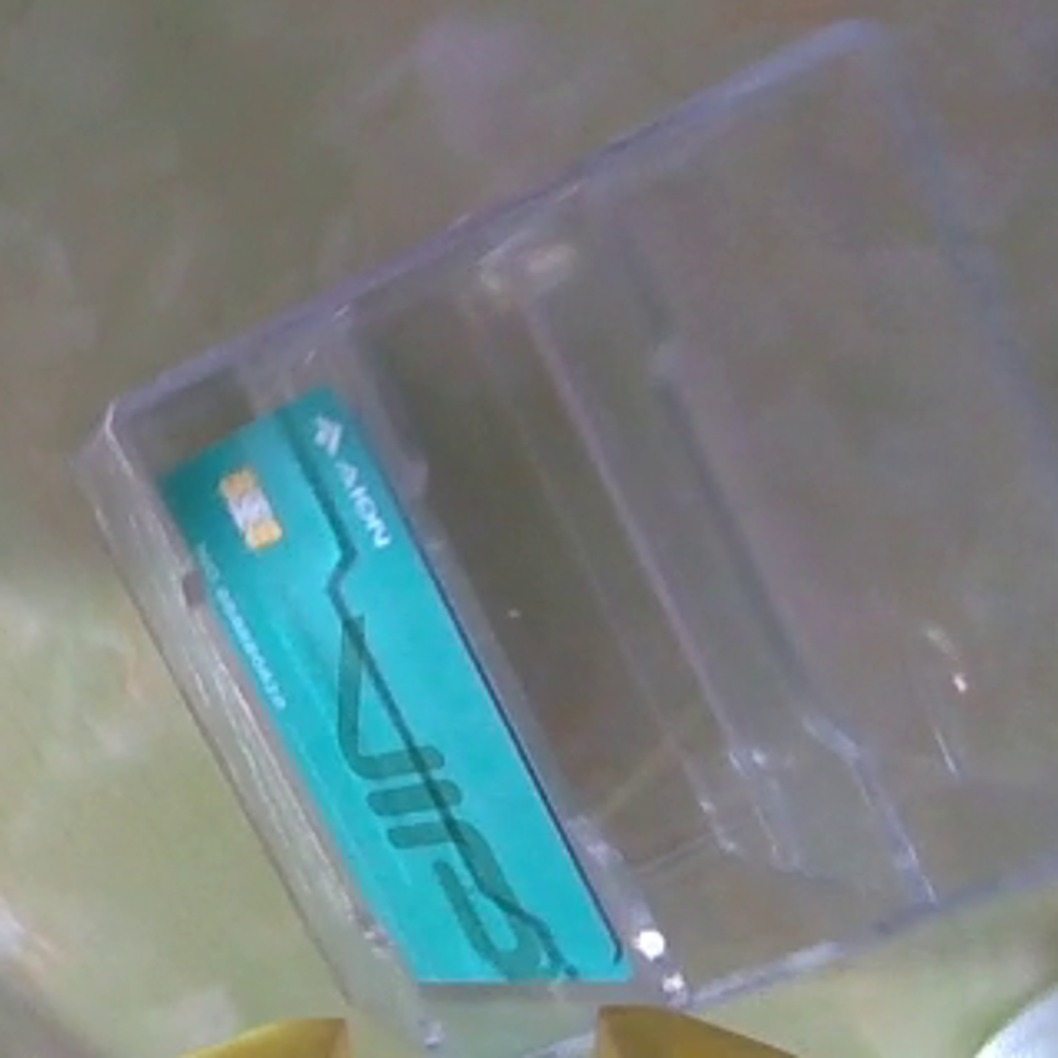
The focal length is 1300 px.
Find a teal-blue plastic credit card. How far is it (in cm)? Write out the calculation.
Pixel: (326, 598)
Opposite edges: (240, 430), (518, 980)
Span in pixels = sqrt((518 - 240)^2 + (980 - 430)^2) = 616 px
True span: about 8.8 cm
Depth = focal length * true span / span in pixels = 1300 * 8.8 / 616 = 18.6 cm
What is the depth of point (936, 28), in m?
0.204
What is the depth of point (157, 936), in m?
0.217
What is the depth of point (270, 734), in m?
0.213
